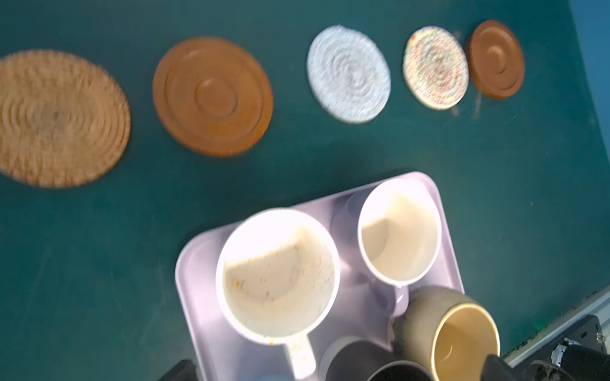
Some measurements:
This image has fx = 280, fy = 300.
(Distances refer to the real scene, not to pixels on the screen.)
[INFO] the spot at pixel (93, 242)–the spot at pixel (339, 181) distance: 23.3 cm
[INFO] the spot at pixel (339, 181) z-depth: 32.6 cm
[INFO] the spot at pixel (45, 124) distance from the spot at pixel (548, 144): 63.1 cm
